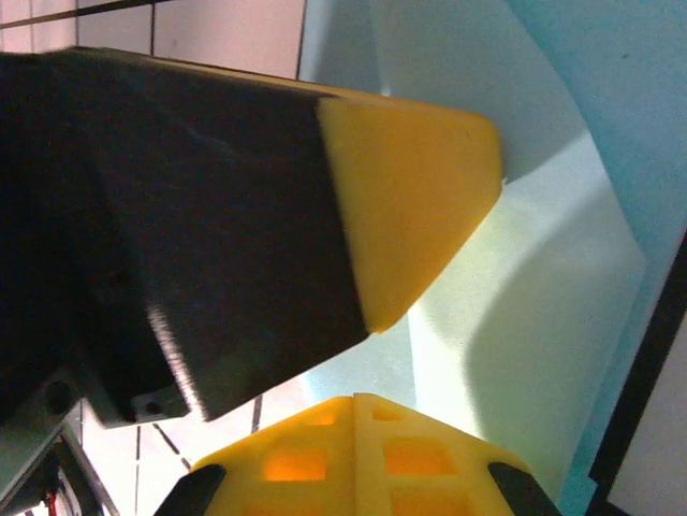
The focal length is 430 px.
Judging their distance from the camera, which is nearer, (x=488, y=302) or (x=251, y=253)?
(x=251, y=253)

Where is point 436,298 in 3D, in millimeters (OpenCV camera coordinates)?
(22, 8, 98)

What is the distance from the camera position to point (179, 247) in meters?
0.056

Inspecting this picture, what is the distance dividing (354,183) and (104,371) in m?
0.054

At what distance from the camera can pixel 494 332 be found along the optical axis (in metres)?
0.090

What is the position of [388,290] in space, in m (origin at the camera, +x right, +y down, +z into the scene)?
(0.007, 0.004, 0.062)

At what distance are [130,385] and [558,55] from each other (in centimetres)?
9.8

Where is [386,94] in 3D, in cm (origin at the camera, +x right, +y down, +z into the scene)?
(1.1, -4.1, 10.2)

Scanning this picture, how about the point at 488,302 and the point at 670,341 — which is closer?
the point at 670,341

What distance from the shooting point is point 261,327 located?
6.2 centimetres

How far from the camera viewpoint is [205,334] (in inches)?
2.42

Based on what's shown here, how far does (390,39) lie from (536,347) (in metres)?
0.077

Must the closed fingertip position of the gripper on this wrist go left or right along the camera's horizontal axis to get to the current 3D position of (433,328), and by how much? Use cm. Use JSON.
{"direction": "right", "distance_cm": 1.9}

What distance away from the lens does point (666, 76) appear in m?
0.066

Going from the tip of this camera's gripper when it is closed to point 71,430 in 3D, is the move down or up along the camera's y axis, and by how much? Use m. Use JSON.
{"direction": "down", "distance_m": 0.100}

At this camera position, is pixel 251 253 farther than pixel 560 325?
No

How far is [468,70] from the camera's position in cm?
8.8

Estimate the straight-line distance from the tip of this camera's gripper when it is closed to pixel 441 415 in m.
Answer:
0.023

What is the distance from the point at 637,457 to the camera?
74 millimetres

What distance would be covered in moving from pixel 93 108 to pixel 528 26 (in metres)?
0.075

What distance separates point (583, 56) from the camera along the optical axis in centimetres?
7.4

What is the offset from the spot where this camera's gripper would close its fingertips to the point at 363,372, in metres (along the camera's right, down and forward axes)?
(0.003, -0.004, 0.023)

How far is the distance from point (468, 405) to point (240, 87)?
0.265 ft

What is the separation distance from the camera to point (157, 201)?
0.053m

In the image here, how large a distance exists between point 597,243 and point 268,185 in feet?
0.194
